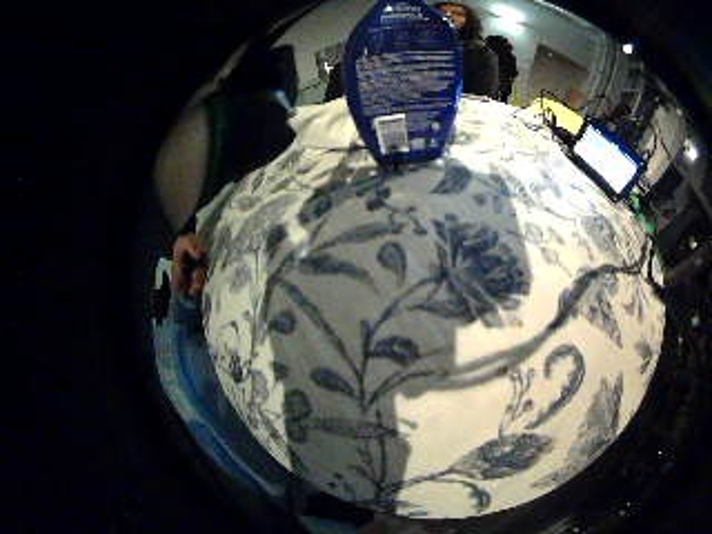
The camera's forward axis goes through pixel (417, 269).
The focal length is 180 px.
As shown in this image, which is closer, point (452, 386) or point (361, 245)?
point (452, 386)

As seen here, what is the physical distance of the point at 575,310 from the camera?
0.313ft

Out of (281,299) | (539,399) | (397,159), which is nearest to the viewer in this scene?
(539,399)

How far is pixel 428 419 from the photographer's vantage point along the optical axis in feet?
0.254

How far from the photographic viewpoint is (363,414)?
0.264 ft

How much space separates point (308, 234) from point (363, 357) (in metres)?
0.116

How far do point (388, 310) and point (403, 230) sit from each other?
0.062 m

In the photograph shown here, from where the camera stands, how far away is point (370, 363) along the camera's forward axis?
0.314 ft

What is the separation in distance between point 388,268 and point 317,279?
5.6cm

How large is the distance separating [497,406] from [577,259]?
5.09 inches

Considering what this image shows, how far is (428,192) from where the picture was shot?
0.154m

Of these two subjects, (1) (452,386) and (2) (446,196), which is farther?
(2) (446,196)

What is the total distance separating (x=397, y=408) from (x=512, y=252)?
0.128 meters

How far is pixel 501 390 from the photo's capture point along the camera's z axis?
8.1cm

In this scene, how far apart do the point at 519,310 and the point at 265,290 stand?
0.199 meters

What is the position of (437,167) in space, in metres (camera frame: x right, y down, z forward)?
(0.021, -0.106, 0.171)

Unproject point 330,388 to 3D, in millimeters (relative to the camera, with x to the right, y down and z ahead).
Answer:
(-54, 73, 89)

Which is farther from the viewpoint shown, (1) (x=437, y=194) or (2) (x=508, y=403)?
(1) (x=437, y=194)

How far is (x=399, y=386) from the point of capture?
0.291 ft

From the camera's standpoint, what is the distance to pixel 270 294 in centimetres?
12.1

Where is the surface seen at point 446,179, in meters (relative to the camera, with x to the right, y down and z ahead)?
(0.028, -0.088, 0.162)

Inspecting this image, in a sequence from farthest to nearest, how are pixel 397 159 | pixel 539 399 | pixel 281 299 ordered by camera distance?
pixel 397 159 > pixel 281 299 > pixel 539 399

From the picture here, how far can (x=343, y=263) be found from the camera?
0.418 ft
